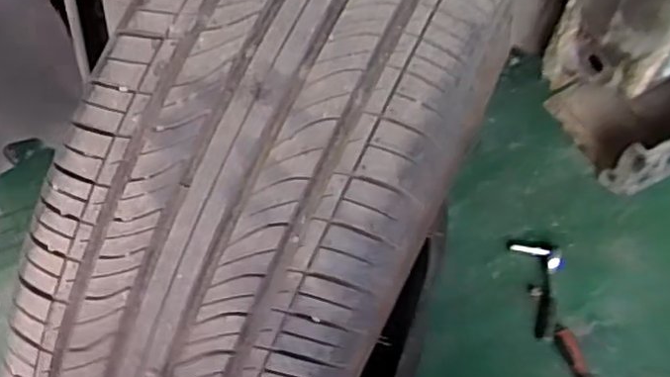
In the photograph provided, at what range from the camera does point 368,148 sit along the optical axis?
1.126 feet

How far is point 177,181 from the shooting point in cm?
34.0

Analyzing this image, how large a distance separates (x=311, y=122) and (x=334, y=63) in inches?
1.35

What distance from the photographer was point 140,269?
1.113 ft

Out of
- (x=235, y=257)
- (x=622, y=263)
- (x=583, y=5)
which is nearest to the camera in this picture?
(x=235, y=257)

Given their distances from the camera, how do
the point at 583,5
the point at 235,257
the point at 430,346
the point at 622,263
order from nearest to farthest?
the point at 235,257 → the point at 583,5 → the point at 430,346 → the point at 622,263

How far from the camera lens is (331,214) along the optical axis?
0.336 metres

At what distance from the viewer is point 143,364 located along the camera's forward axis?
0.344 m

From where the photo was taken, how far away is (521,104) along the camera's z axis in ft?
3.695

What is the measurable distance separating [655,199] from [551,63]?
19.32 inches

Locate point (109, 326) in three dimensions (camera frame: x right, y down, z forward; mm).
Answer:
(-122, 74, 345)

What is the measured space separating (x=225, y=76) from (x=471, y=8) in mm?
142

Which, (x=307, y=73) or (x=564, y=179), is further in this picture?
(x=564, y=179)

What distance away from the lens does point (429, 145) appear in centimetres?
35.5

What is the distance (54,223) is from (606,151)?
2.128 feet

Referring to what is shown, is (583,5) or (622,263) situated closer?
(583,5)

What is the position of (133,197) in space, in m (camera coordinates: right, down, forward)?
(-0.106, 0.005, 0.340)

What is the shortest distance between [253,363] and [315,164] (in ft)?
0.354

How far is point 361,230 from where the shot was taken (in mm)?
341

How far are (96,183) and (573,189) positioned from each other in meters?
0.847

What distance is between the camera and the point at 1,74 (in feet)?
2.387

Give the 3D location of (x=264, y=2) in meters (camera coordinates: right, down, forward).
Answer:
(-0.039, -0.099, 0.362)

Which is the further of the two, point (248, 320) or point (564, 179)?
point (564, 179)
